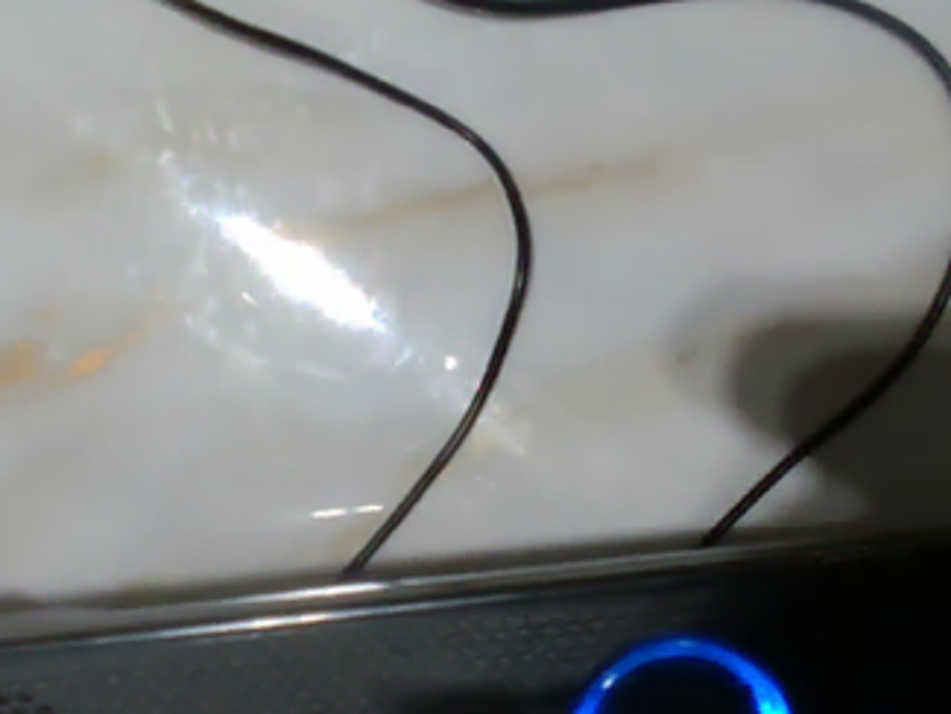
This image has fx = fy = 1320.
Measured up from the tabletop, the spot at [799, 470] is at 0.000 m.
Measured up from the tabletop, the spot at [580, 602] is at 0.062 m.
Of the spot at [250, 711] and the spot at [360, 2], the spot at [360, 2] is lower.
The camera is 0.268 m above the tabletop.
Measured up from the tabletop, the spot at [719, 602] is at 0.061 m.
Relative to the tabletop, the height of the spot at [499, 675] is 0.063 m.
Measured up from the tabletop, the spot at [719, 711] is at 0.064 m.
